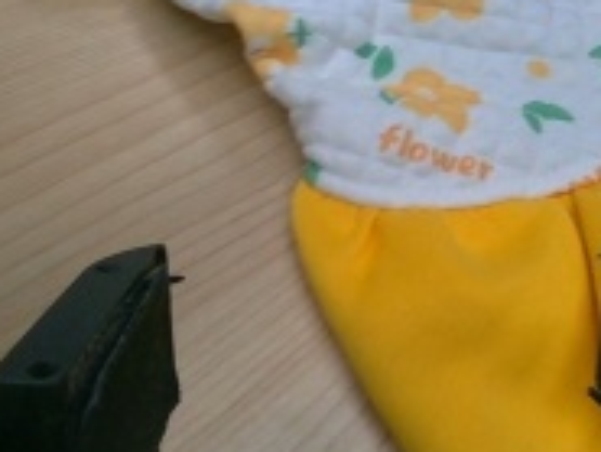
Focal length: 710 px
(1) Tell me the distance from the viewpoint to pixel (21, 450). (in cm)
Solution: 7 centimeters.
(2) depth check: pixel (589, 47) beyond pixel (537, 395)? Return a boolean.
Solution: True
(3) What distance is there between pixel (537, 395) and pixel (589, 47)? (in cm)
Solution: 12 centimeters.
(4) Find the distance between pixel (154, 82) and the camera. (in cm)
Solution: 22 centimeters.
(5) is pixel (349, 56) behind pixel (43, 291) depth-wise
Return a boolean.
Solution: True
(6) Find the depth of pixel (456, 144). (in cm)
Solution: 20 centimeters.
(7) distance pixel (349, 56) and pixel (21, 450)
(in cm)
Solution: 17 centimeters.
